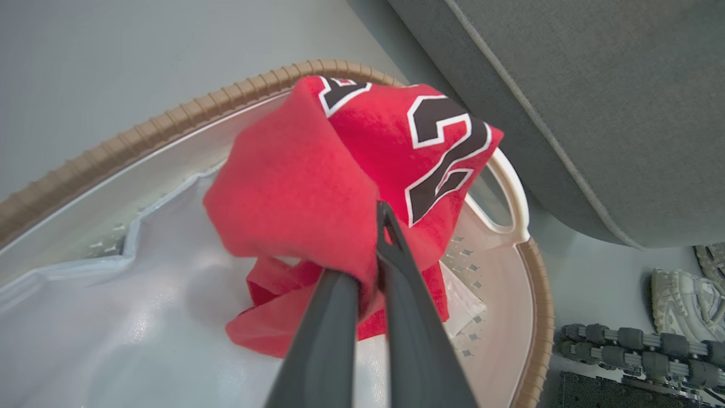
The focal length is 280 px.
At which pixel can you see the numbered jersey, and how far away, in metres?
(295,187), 0.092 metres

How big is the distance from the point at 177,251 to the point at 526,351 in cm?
23.3

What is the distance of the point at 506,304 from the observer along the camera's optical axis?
0.201 m

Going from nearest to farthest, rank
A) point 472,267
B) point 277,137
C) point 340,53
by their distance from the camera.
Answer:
point 277,137 → point 472,267 → point 340,53

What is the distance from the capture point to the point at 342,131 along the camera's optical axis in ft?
0.392

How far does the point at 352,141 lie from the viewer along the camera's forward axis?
0.403 ft

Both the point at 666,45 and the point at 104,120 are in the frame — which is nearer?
the point at 666,45

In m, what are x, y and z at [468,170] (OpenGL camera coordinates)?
(0.056, 0.013, -0.147)

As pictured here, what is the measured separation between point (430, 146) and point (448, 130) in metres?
0.011

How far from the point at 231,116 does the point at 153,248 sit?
0.291ft

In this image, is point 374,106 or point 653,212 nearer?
point 374,106

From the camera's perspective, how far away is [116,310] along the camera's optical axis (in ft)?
0.487

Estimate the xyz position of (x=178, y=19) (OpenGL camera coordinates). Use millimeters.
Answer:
(-198, 186, -285)

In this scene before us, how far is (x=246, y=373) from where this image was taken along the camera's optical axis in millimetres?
191

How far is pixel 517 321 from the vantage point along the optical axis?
190mm

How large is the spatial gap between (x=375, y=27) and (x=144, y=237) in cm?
39.5

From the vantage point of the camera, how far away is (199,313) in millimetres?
187

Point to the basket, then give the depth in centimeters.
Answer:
[170,120], 11.3 centimeters

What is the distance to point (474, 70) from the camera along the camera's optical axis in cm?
31.0
